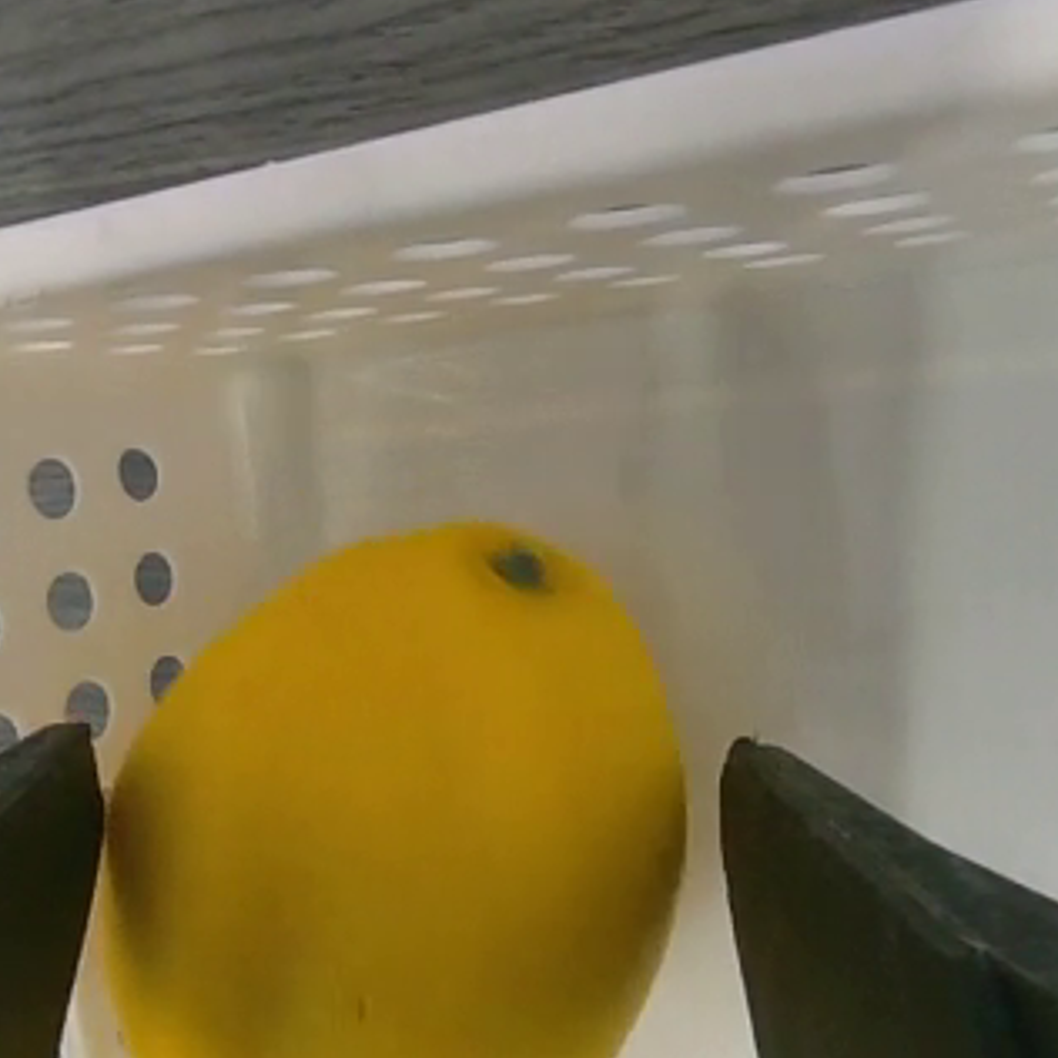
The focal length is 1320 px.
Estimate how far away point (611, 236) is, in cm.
10.4
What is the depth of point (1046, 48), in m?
0.069
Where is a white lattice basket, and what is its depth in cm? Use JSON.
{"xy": [1002, 369], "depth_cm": 14.6}
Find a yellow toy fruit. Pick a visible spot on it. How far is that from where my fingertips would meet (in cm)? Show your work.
Where the fingertips would meet: at (406, 758), depth ≈ 14.9 cm
Yellow toy fruit: at (400, 811), depth ≈ 12.5 cm
Forward = object depth − fingertip depth = 12.5 − 14.9 = -2.4 cm
Right of the fingertips ≈ 0.0 cm
Down from the fingertips ≈ 0.2 cm
Straight-line distance = √(forward² + right² + down²) = √((-2.4)² + 0.0² + 0.2²) = 2.4 cm
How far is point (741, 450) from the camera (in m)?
0.162
